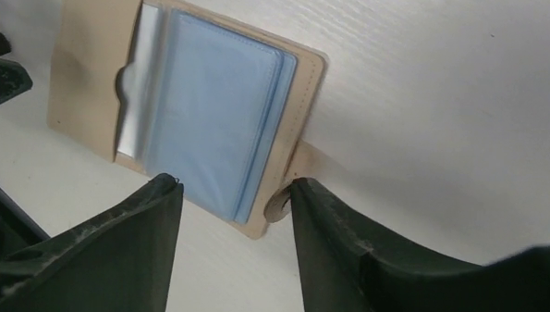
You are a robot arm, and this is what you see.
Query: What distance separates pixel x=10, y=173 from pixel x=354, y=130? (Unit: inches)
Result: 10.9
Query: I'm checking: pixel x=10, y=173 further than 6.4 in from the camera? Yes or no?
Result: yes
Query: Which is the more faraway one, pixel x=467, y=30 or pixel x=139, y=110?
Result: pixel x=139, y=110
